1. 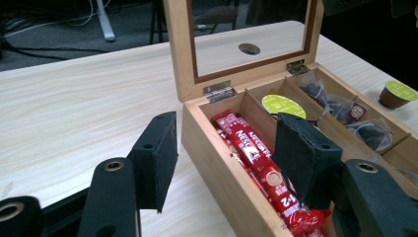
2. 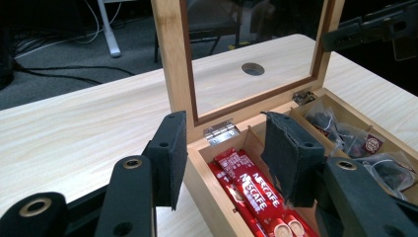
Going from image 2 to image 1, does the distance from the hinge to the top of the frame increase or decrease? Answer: decrease
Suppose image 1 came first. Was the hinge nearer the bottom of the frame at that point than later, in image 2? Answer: no
